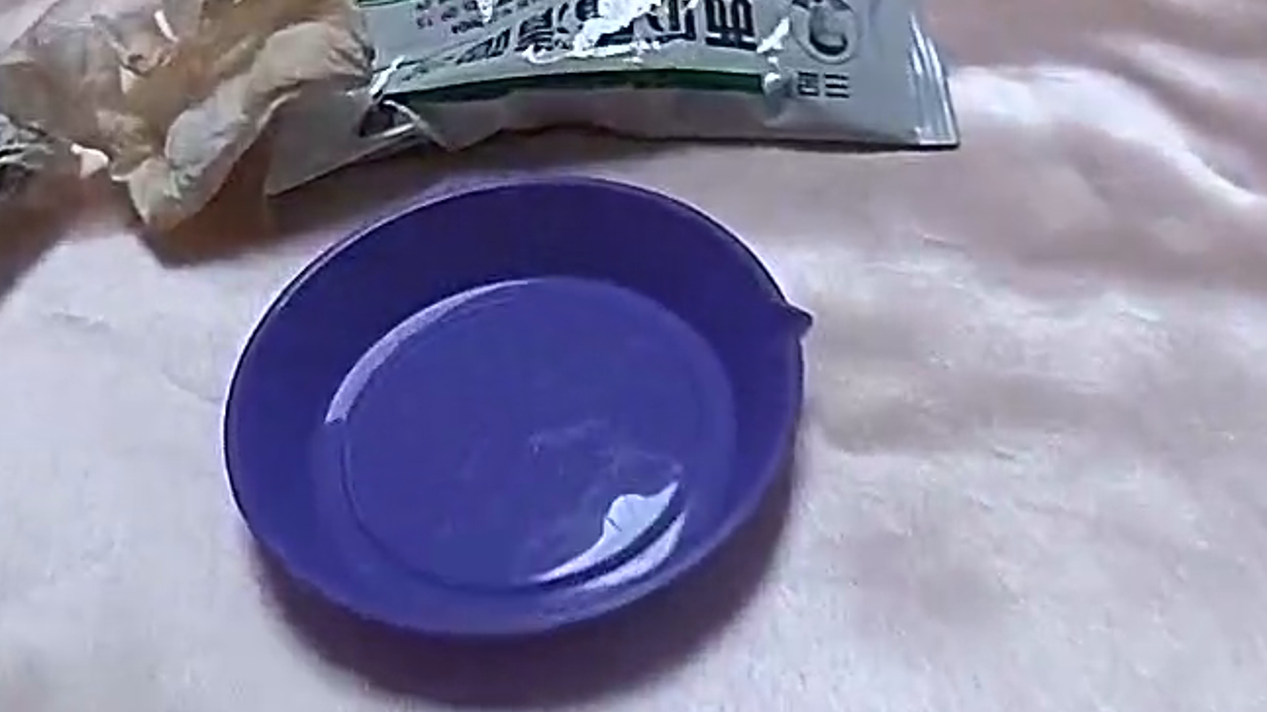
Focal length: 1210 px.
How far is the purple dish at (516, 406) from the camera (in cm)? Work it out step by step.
True span ≈ 7.7 cm
Edges: (231, 383), (792, 430)
Apparent span = sqrt((792 - 231)^2 + (430 - 383)^2) = 563 px
Depth = focal length * true span / apparent span = 1210 * 7.7 / 563 = 16.5 cm
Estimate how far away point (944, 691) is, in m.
0.14
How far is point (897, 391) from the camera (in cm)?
16.4
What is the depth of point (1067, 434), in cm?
15.6
